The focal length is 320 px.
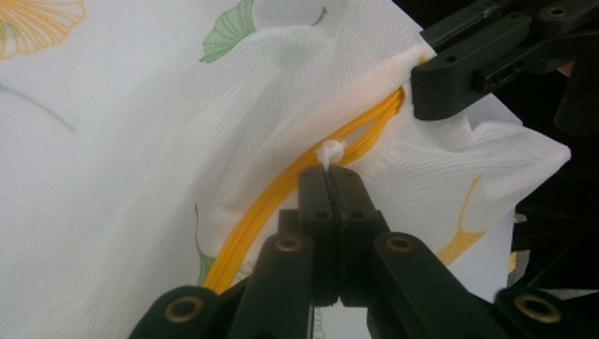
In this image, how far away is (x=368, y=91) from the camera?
95 millimetres

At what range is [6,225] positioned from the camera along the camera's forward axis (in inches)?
4.09

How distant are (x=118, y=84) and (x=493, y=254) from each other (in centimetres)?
23.2

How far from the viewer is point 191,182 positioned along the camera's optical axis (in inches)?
4.13

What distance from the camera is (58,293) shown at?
10.3 centimetres

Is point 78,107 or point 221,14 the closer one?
point 78,107

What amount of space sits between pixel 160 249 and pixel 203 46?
0.108 m

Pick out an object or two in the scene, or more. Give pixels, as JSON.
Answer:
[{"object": "orange zipper", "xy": [277, 198]}]

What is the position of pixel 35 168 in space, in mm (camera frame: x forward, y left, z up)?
(113, 94, 0)

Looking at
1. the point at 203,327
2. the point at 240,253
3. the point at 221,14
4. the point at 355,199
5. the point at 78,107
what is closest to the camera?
the point at 203,327

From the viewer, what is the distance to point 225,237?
0.110 meters

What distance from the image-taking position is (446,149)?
0.107 metres

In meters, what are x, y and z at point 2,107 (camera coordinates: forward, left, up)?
(0.115, 0.108, 0.022)

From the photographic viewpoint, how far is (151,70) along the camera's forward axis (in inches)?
5.79

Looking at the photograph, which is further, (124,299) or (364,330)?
(364,330)

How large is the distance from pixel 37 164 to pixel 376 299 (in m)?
0.123

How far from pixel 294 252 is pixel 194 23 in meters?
0.146

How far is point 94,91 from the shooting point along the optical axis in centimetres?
13.3
